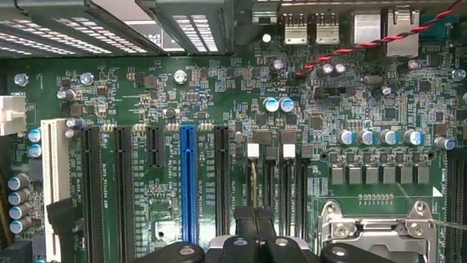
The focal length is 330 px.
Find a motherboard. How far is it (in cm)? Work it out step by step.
Position in the image: (158, 144)
Opposite edges: (14, 177), (450, 153)
Apparent size = sqrt((450 - 14)^2 + (177 - 153)^2) = 437 px
Actual size ≈ 27.1 cm
Depth = focal length * actual size / apparent size = 330 * 27.1 / 437 = 20.5 cm
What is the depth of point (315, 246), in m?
0.205
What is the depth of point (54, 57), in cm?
20.2
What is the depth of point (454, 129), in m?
0.202
